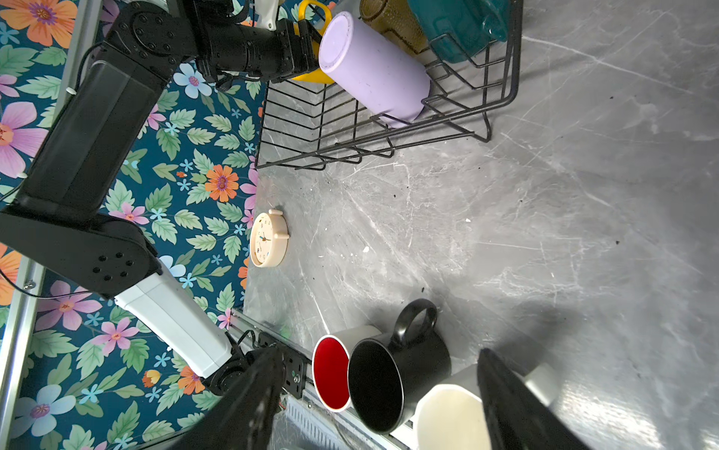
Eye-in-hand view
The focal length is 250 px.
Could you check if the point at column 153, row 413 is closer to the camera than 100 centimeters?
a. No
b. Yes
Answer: b
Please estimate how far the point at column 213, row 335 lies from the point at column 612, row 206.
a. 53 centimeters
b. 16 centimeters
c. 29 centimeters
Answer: a
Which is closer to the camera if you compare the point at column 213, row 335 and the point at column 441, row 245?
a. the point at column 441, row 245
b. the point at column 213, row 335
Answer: a
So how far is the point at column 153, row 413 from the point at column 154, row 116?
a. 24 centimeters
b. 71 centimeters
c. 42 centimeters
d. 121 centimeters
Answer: b
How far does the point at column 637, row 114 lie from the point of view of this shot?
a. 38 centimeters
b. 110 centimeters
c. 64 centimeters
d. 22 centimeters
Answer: d
